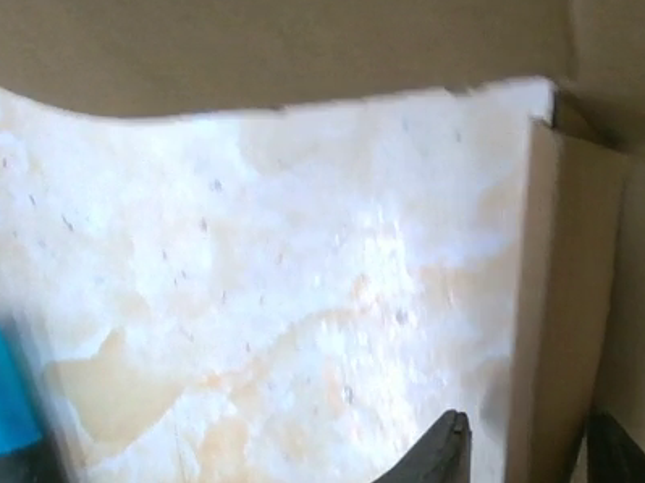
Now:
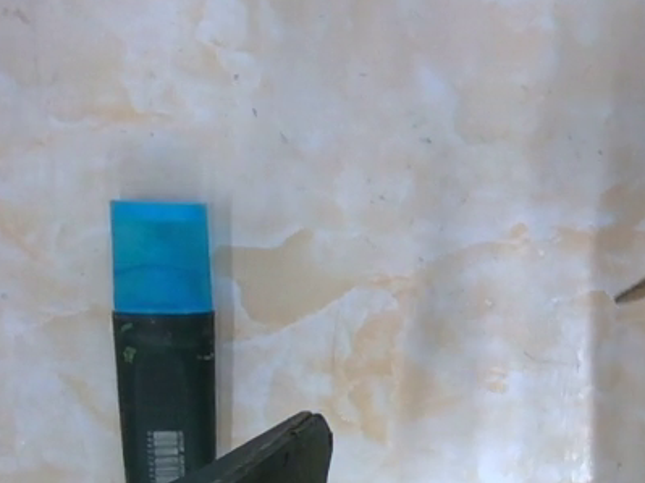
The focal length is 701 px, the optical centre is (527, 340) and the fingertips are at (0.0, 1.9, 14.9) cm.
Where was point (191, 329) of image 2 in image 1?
[6, 471]
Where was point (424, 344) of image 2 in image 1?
[279, 455]
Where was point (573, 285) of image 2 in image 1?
[460, 353]
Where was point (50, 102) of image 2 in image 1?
out of view
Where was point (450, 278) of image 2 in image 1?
[289, 366]
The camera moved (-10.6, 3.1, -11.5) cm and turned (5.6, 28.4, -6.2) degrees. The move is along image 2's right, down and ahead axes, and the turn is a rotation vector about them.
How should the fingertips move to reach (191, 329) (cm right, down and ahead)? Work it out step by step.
Match in image 1: (6, 471)
Lens distortion: small
Without the rotation = (6, 471) rotated by (-5.6, -28.4, 6.2) degrees = (-1062, 559)
Shift in x = -1062 - 191 = -1253 px
Pixels from centre = -1062 - 527 = -1589 px
Depth = (focal length * move right - pixels from centre * move ahead) / shift = (701 * (-10.6) - (-1589) * (-11.5)) / (-1253) = (-7430.6 - 18273.5) / (-1253) = -25704.1 / (-1253) = 20.5 cm
Right of the camera = (x - centre x) * depth / focal length = (191 - 527) * 20.5 / 701 = -9.8 cm
Down from the camera = (y - centre y) * depth / focal length = (329 - 340) * 20.5 / 701 = -0.3 cm
From the fingertips = (right, down, depth) - fingertips = (-9.8, -0.3, 20.5) - (0.0, 1.9, 14.9) = (-9.8, -2.2, 5.6) cm
Would the fingertips close on that exact spot? no
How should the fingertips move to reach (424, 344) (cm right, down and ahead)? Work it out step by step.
Match in image 1: (279, 455)
Lens distortion: small
Without the rotation = (279, 455) rotated by (-5.6, -28.4, 6.2) degrees = (-288, 528)
Shift in x = -288 - 424 = -712 px
Pixels from centre = -288 - 527 = -815 px
Depth = (focal length * move right - pixels from centre * move ahead) / shift = (701 * (-10.6) - (-815) * (-11.5)) / (-712) = (-7430.6 - 9372.5) / (-712) = -16803.1 / (-712) = 23.6 cm
Right of the camera = (x - centre x) * depth / focal length = (424 - 527) * 23.6 / 701 = -3.5 cm
Down from the camera = (y - centre y) * depth / focal length = (344 - 340) * 23.6 / 701 = 0.1 cm
From the fingertips = (right, down, depth) - fingertips = (-3.5, 0.1, 23.6) - (0.0, 1.9, 14.9) = (-3.5, -1.8, 8.7) cm
Would the fingertips close on that exact spot? no
